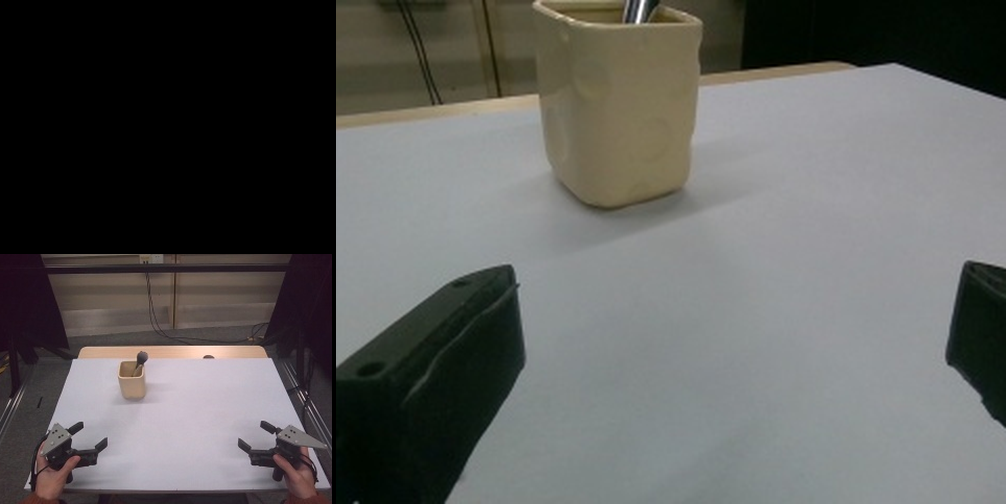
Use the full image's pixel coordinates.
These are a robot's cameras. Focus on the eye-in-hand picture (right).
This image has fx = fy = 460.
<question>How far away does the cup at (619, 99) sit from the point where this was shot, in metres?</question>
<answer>Looks like 0.247m.</answer>
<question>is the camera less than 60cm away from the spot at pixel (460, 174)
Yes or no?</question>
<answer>Yes</answer>
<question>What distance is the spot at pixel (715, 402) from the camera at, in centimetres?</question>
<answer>18.4cm.</answer>
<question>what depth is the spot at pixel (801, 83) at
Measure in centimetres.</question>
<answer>Somewhere near 56.1cm.</answer>
